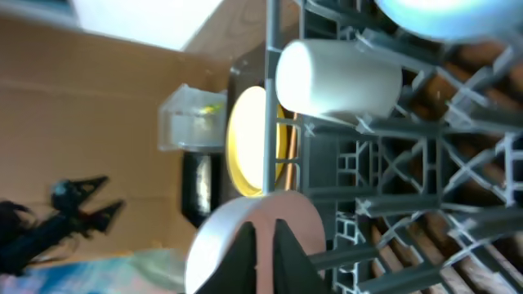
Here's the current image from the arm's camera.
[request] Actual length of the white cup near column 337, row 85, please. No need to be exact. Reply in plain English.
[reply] Probably 109mm.
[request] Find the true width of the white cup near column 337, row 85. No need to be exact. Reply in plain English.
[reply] About 64mm across.
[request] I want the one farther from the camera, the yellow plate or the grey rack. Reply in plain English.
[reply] It would be the yellow plate.
